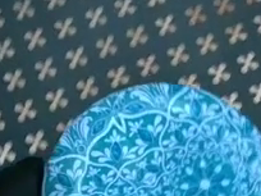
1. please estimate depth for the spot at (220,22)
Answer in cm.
The camera is 15.0 cm from the spot at (220,22).
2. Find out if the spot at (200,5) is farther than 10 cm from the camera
Yes.
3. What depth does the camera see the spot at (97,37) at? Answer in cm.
I'd estimate 14.7 cm.
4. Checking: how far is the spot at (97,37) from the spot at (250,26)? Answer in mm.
Around 55 mm, point to point.
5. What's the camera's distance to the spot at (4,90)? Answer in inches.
It's 5.6 in away.
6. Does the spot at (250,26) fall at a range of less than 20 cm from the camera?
Yes.
